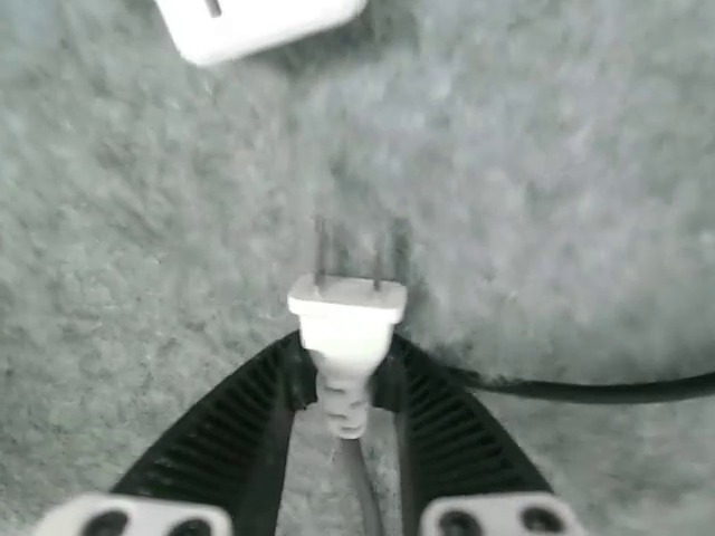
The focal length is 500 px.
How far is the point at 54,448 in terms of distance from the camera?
158mm

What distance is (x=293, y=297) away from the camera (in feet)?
0.347

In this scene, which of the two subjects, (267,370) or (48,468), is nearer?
(267,370)

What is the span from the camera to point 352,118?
0.099 m

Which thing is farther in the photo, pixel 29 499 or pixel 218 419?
pixel 29 499

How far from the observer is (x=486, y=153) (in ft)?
0.324

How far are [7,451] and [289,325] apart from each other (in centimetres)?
11.3

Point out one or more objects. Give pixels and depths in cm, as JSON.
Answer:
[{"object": "white plug", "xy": [345, 318], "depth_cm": 10.6}]

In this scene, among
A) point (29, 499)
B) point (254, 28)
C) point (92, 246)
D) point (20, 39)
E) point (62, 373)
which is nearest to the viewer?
point (254, 28)

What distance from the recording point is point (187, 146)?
0.107 meters

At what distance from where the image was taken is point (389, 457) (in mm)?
143

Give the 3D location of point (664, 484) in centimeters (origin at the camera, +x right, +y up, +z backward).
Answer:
(7.8, -5.7, -13.3)

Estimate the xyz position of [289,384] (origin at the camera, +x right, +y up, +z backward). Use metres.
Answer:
(-0.017, -0.026, -0.111)

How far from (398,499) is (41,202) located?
12.4 centimetres

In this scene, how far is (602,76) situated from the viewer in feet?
0.294

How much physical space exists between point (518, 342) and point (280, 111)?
0.074 m

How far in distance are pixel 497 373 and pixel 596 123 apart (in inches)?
2.42

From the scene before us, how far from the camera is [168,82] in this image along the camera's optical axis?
0.101 metres
